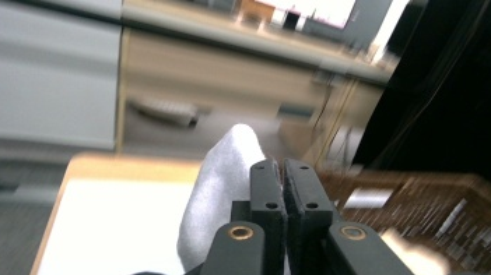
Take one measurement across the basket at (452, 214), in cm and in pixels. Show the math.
Physical span ≈ 13.1 cm
Edges: (428, 247), (464, 174)
Span in pixels = √((464 − 428)² + (247 − 174)²) = 81 px
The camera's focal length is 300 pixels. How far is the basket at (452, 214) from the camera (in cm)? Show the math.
Distance = focal length × physical span / span in pixels = 300 × 13.1 / 81 = 48.5 cm
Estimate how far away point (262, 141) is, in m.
2.154
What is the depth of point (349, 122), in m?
1.847
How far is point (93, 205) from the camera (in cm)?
38.2
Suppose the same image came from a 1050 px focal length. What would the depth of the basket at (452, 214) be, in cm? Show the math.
Distance = focal length × physical span / span in pixels = 1050 × 13.1 / 81 = 169.8 cm
